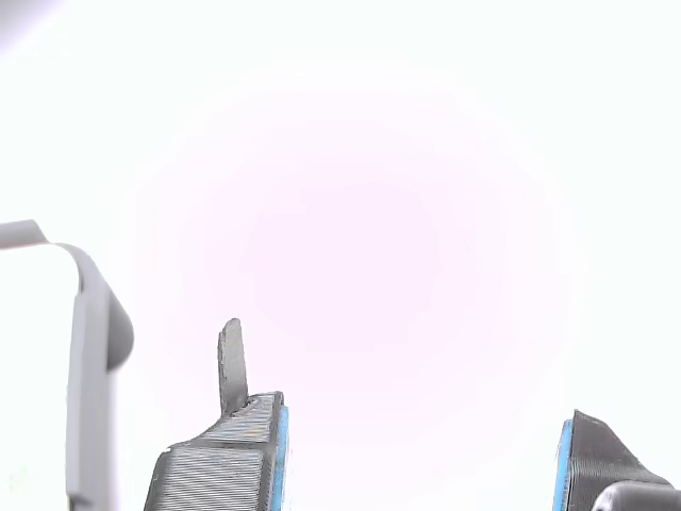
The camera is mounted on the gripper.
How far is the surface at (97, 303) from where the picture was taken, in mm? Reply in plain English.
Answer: 308 mm from the camera.
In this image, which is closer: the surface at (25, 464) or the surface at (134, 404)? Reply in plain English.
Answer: The surface at (25, 464).
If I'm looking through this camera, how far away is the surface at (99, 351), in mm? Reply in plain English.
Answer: Around 298 mm.
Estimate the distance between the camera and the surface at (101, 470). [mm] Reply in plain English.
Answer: The depth is 280 mm.
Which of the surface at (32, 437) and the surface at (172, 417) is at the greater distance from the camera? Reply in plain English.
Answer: Farther: the surface at (172, 417)
